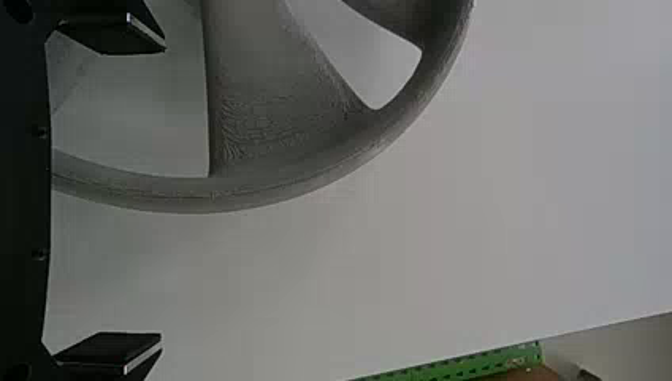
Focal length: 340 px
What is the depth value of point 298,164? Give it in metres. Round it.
About 0.14 m.
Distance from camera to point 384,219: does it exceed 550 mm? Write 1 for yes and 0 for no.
0
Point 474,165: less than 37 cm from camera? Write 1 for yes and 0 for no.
1
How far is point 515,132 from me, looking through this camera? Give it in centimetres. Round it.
About 27 cm.
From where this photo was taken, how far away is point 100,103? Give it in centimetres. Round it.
About 23 cm.
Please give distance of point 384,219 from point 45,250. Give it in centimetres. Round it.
About 21 cm.
